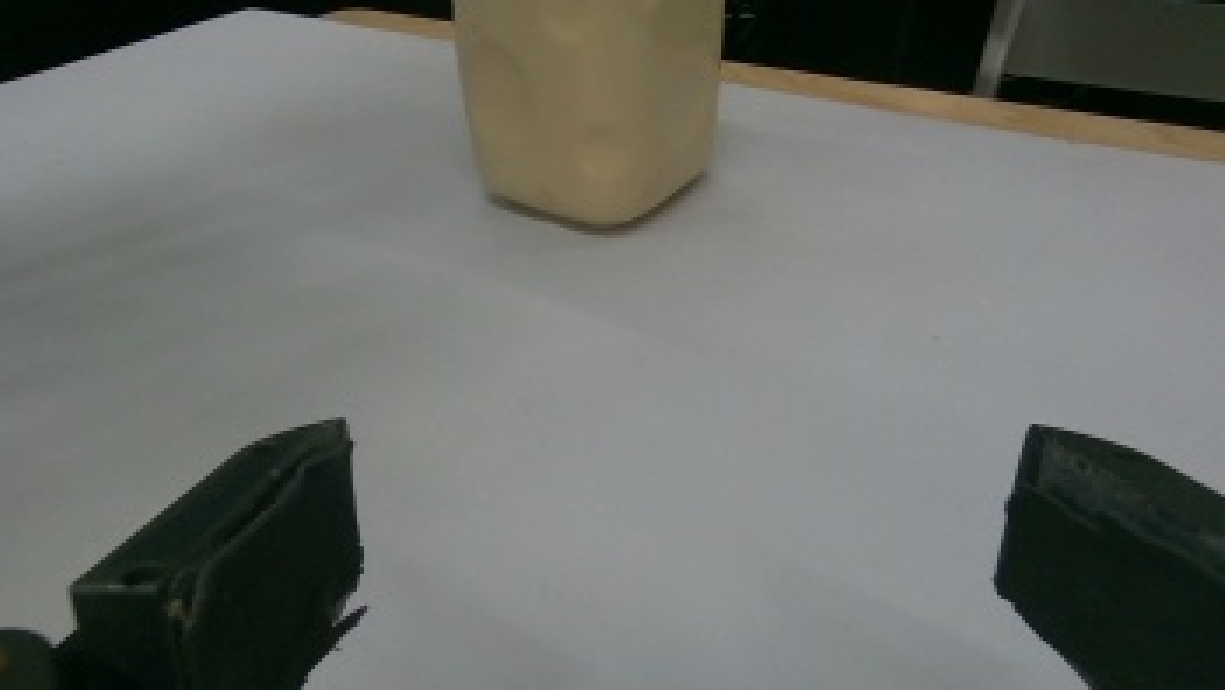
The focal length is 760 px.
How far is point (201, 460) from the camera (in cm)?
21.5
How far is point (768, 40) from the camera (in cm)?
178.0
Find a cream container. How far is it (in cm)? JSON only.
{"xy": [593, 106], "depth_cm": 26.2}
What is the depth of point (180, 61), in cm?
50.9
